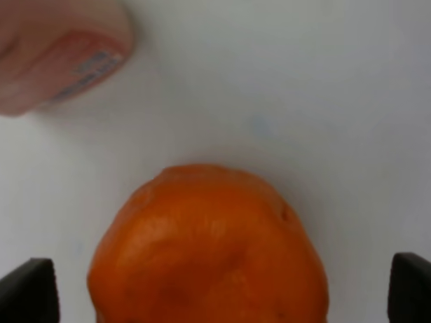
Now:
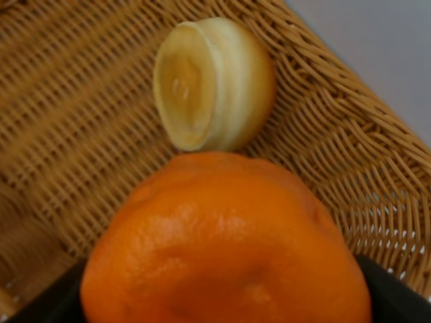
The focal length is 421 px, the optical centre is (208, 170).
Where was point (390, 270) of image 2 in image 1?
on the gripper
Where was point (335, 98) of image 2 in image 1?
out of view
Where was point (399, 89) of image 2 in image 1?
out of view
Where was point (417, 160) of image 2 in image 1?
out of view
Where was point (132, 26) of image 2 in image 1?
out of view
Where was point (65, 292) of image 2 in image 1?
on the gripper
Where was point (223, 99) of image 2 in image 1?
out of view
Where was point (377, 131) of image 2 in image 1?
out of view
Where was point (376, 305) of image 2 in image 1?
on the gripper
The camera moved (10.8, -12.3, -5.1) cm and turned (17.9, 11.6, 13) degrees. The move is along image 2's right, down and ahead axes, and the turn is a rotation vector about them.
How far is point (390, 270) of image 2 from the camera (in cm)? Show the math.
In image 1: it moves with the camera, so can't triangulate
Depth by eye ≈ 11.1 cm
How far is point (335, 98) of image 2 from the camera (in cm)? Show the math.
In image 1: out of view, so can't triangulate
Depth by eye ≈ 22.9 cm
